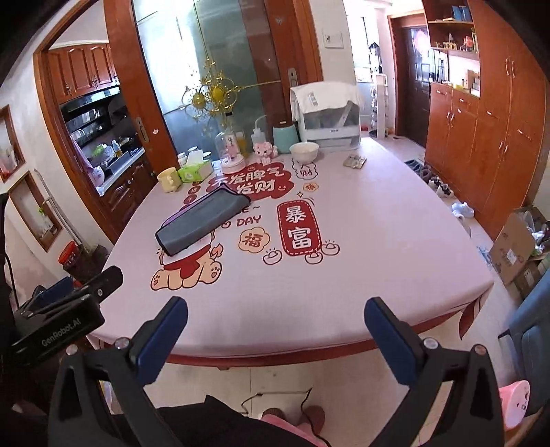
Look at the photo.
Of the spot at (x=235, y=333) and the spot at (x=384, y=381), the camera is closer to the spot at (x=235, y=333).
Of the spot at (x=230, y=344) and the spot at (x=330, y=139), the camera is closer to the spot at (x=230, y=344).
Of the spot at (x=237, y=155) and the spot at (x=125, y=194), the camera is closer to the spot at (x=237, y=155).
Looking through the camera, the spot at (x=393, y=76) is about 2188 millimetres away.
The real-world distance between the spot at (x=235, y=333) and the spot at (x=393, y=76) is approximately 3771 millimetres.
A string stretched from the spot at (x=384, y=381) to the spot at (x=125, y=194) would measure 2321 millimetres.
